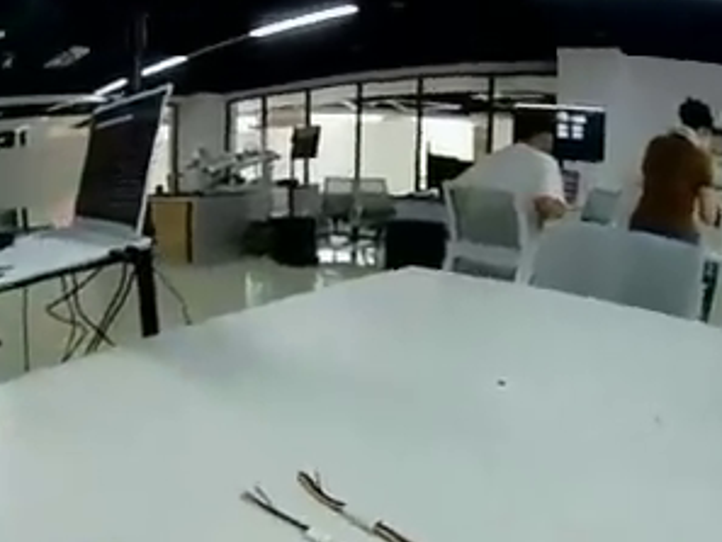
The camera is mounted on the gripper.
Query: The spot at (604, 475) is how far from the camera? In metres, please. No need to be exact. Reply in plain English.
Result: The z-distance from the camera to the spot at (604, 475) is 0.4 meters.
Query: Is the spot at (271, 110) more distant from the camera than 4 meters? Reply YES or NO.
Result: YES
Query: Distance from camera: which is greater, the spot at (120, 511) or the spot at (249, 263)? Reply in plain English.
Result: As for the spot at (120, 511) and the spot at (249, 263), the farther away is the spot at (249, 263).
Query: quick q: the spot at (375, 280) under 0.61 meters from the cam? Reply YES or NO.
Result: NO
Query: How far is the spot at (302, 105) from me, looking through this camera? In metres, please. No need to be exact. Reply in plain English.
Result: The estimated depth of the spot at (302, 105) from the camera is 6.1 meters.
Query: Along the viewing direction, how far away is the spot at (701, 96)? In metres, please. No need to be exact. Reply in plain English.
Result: Looking through the camera, the spot at (701, 96) is about 4.4 meters away.
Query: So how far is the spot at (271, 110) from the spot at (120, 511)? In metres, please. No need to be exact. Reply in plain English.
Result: The segment joining the spot at (271, 110) and the spot at (120, 511) has a length of 6.3 meters.
